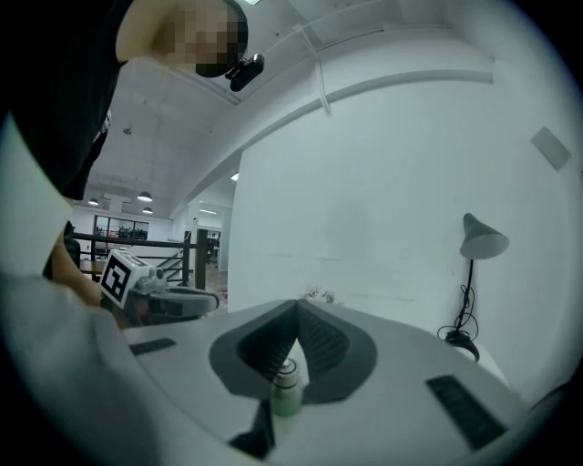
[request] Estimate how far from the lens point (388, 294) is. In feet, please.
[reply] 1.6 feet
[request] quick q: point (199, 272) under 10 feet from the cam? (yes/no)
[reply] yes
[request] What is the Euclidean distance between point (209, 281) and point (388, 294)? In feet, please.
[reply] 13.5 feet
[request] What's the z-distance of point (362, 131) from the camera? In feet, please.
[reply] 2.1 feet
